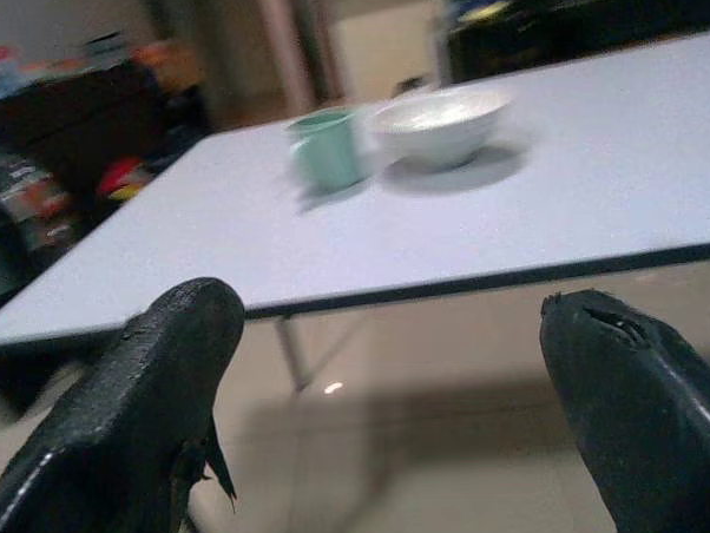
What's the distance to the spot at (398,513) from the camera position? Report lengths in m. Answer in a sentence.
The camera sees the spot at (398,513) at a depth of 0.856m.
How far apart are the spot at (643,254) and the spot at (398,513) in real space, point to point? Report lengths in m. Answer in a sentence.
A straight line from the spot at (643,254) to the spot at (398,513) would be 0.710m long.
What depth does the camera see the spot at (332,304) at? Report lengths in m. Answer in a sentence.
In camera coordinates, the spot at (332,304) has a depth of 0.358m.
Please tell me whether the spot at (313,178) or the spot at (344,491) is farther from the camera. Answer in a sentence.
Ranking the spot at (313,178) and the spot at (344,491) by depth, the farther comes out as the spot at (344,491).
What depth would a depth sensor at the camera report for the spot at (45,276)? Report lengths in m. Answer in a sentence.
The range from the camera to the spot at (45,276) is 0.513m.
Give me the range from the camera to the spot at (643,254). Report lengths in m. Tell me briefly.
Measured from the camera, the spot at (643,254) is 0.321m away.
